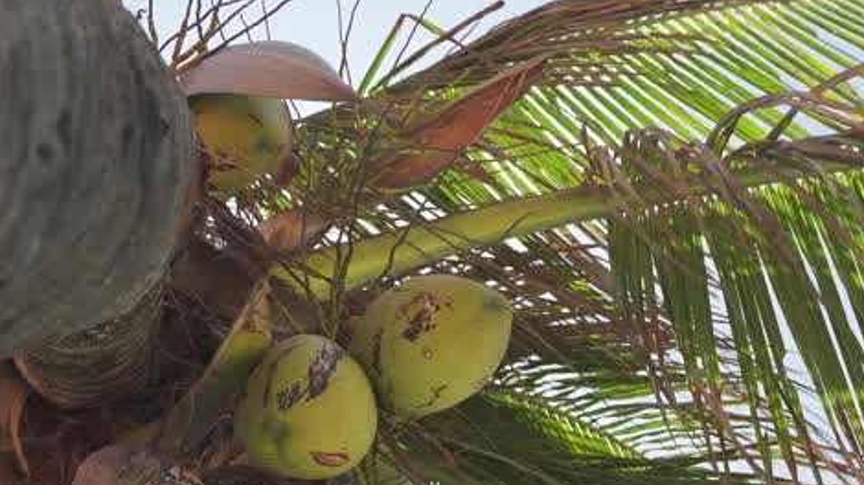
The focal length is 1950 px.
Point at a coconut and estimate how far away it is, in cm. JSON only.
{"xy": [434, 342], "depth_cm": 280.2}
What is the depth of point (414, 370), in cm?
282.3
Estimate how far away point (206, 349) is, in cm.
302.4
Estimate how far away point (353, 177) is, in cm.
299.9
